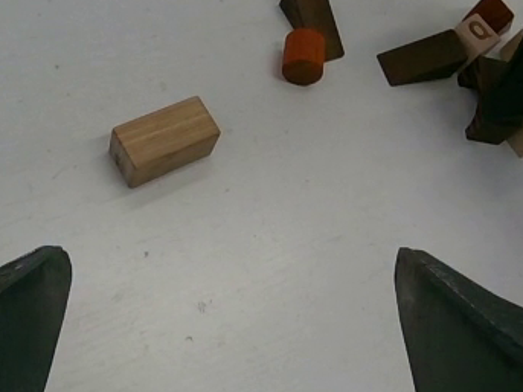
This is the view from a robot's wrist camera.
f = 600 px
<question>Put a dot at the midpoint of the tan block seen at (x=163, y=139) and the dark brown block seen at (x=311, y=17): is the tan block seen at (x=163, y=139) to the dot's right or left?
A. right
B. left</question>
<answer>B</answer>
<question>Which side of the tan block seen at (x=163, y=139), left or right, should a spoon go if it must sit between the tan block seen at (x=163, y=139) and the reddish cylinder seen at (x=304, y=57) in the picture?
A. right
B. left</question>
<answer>A</answer>
